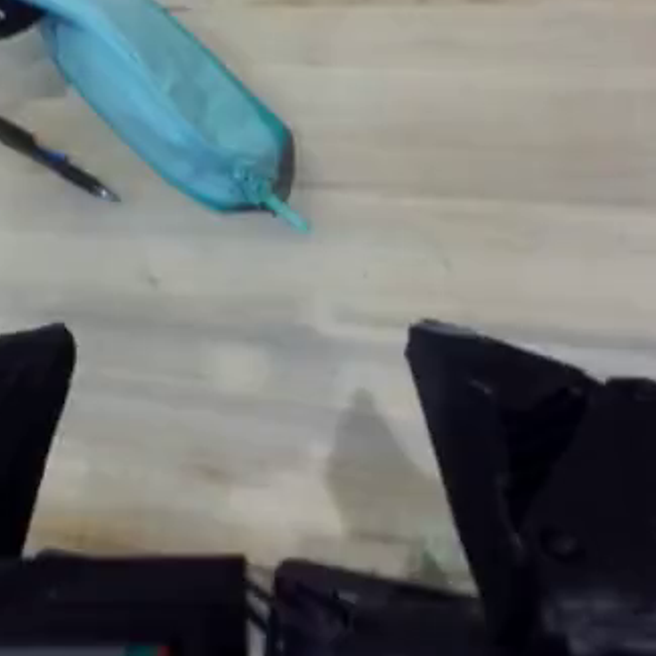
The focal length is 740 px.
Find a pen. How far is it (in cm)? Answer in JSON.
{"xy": [5, 130], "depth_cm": 57.7}
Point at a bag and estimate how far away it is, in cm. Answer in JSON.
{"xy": [148, 75], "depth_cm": 45.3}
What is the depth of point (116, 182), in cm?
54.9
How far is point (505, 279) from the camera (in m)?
0.46
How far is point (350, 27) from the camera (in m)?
0.52
